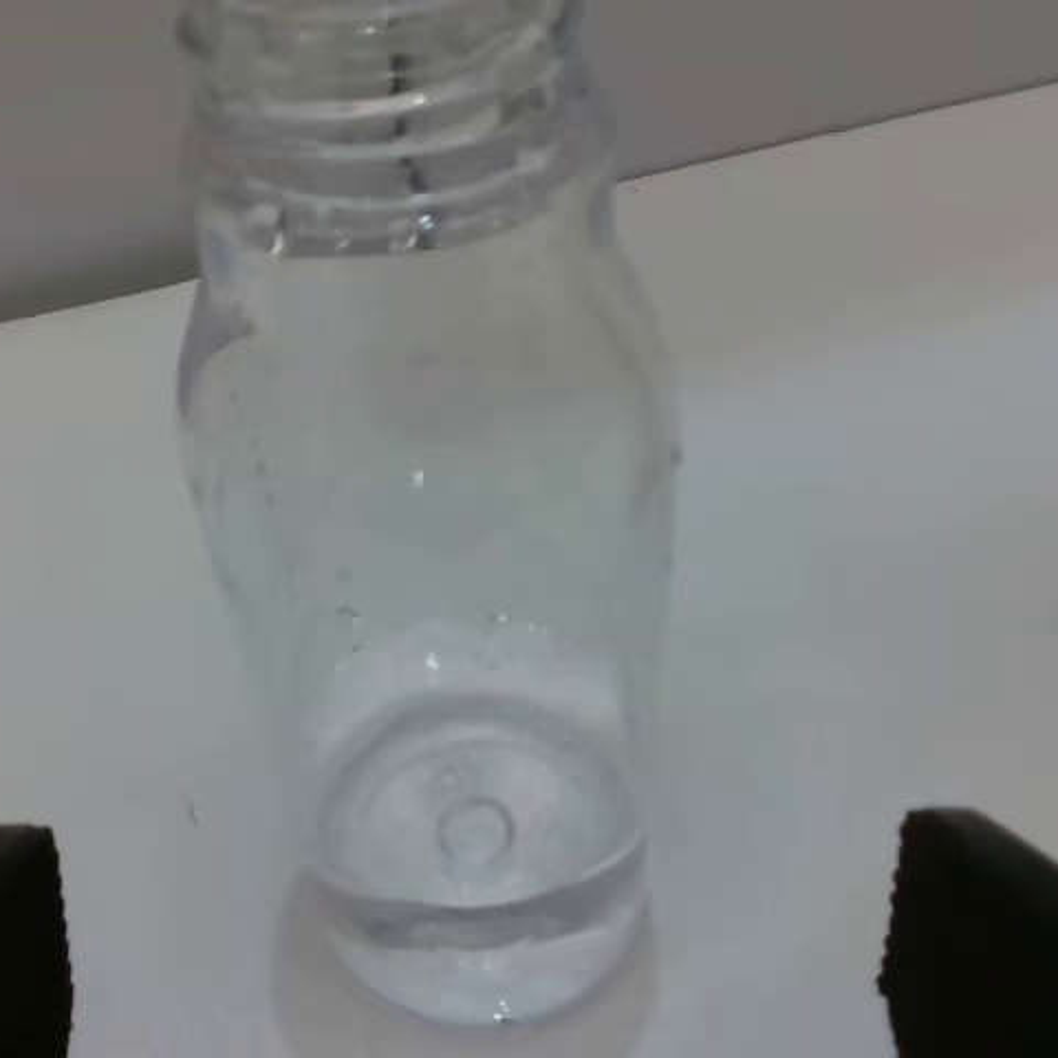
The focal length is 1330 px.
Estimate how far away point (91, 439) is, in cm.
33.3
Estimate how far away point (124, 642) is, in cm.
27.5
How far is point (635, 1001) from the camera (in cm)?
20.6
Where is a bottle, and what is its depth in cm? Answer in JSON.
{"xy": [479, 787], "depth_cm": 23.2}
